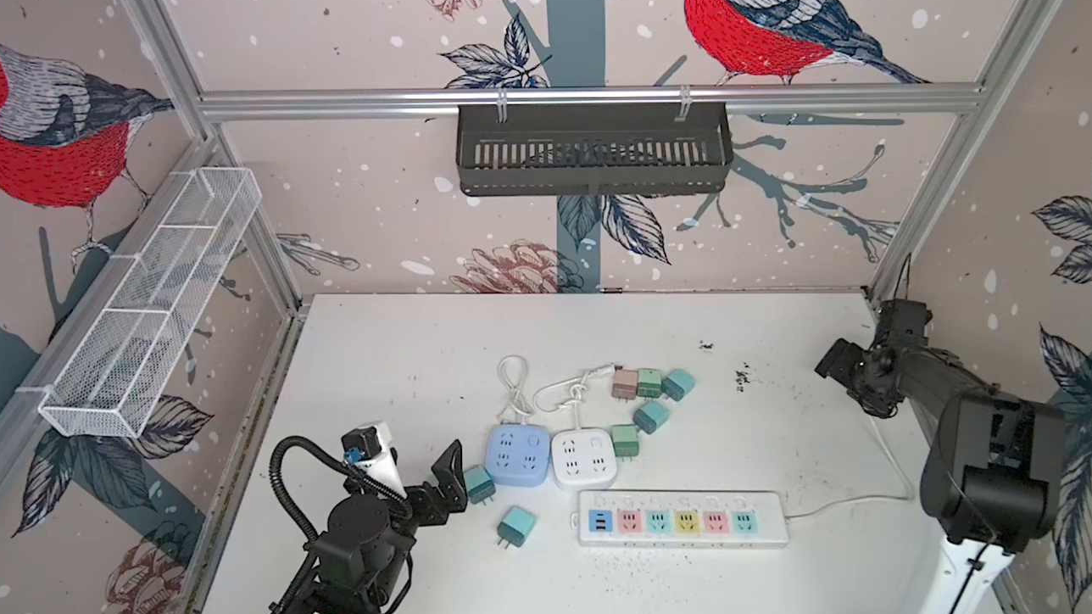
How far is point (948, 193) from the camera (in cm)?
105.4
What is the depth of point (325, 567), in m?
0.586
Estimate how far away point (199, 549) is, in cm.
96.1
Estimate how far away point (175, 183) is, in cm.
89.3
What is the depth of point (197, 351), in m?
0.978
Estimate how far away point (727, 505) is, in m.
0.917
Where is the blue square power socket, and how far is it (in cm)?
(518, 454), 97.0 cm
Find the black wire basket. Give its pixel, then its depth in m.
(500, 150), 0.954 m
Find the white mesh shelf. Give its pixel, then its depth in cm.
(153, 300), 80.4 cm
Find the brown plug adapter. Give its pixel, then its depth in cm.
(625, 382), 107.3 cm
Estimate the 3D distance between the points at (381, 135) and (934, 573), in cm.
96.6
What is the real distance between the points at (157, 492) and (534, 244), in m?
0.737
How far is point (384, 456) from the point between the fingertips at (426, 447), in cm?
11.2
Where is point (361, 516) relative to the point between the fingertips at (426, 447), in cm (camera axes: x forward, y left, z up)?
-19.7, 2.2, -3.5
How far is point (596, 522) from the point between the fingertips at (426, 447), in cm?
28.0
